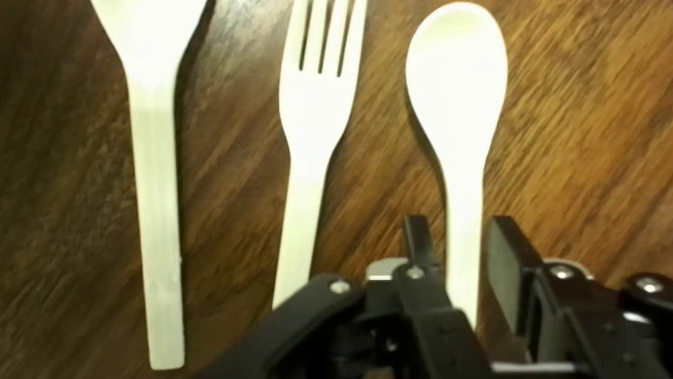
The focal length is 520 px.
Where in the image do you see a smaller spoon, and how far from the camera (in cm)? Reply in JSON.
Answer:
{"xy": [459, 88], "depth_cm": 17.3}

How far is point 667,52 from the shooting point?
193 mm

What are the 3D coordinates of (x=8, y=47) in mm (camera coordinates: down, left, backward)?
(-43, 98, -163)

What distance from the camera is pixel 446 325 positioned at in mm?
98

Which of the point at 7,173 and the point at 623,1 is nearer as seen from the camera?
the point at 7,173

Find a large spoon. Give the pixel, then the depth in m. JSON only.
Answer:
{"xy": [155, 103], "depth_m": 0.158}

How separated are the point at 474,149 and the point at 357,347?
86 mm

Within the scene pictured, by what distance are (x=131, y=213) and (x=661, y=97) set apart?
0.196 metres

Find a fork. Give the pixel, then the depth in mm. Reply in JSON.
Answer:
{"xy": [314, 123], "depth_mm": 172}

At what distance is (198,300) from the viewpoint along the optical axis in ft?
0.578

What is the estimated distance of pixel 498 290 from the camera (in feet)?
0.518

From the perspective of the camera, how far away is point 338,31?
171 mm

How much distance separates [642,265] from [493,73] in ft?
0.326

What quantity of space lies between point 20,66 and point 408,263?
0.429 ft

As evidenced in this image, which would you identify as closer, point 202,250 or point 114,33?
point 114,33

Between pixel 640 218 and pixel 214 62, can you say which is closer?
pixel 214 62

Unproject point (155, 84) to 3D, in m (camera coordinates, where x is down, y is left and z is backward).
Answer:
(-0.031, 0.053, -0.158)

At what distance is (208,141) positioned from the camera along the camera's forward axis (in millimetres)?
173

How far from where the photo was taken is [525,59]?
185mm

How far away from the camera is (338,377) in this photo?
0.121 metres
